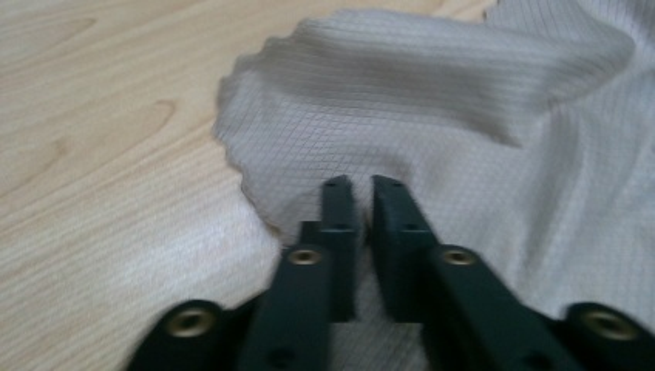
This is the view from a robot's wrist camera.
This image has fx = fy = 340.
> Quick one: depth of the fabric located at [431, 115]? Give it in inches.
~4.6 inches
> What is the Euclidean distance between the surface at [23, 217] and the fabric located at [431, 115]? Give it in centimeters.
~14.5 centimeters
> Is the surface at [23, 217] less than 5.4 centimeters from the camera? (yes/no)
no
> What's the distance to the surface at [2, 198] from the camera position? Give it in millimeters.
~117 millimeters
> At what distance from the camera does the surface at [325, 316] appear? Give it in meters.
~0.055 meters
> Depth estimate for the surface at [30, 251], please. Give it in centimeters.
~11.0 centimeters
